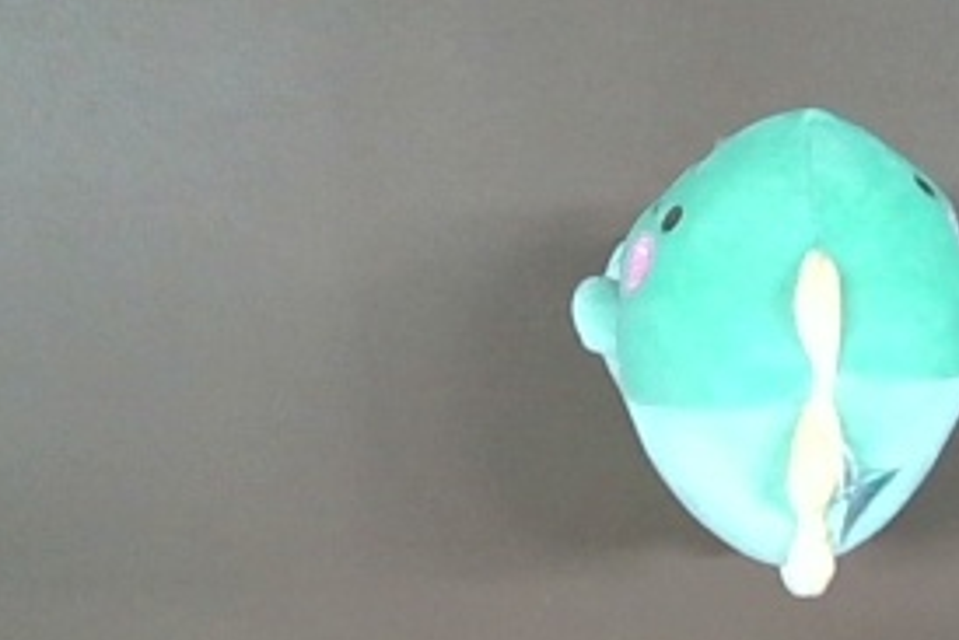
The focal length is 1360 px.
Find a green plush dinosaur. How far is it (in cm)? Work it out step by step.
Position in the image: (785, 316)
Opposite edges: (662, 476), (935, 190)
Span in pixels = √((935 - 662)² + (476 - 190)²) = 395 px
True span ≈ 10.8 cm
Depth = focal length · true span / span in pixels = 1360 · 10.8 / 395 = 37.2 cm
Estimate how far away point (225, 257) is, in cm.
52.2
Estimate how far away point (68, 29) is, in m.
0.505
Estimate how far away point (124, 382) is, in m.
0.534
